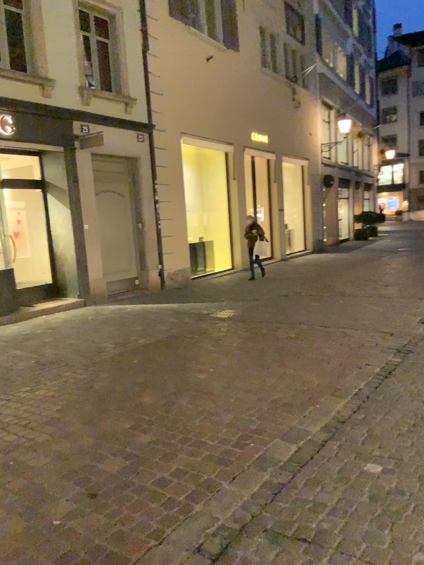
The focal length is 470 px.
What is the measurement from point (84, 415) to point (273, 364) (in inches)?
73.0

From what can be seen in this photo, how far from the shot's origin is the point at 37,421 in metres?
3.42

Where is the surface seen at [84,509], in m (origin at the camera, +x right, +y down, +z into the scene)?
(-0.62, 1.14, 2.29)

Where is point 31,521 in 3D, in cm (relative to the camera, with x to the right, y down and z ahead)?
(-86, 116, 222)

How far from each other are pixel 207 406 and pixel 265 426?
547 millimetres

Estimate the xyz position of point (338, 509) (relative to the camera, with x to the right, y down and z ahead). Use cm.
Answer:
(59, 108, 217)

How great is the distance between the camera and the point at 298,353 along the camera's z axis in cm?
481

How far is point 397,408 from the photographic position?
10.9ft

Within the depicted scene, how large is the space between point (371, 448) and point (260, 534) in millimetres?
1016

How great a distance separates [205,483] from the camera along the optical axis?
8.11ft

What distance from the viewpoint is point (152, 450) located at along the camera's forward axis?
2859mm

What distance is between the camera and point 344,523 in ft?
6.79

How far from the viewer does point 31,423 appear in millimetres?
3383

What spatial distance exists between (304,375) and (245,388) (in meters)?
0.61

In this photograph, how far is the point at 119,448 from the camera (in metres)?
2.91

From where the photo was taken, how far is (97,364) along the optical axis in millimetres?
4746
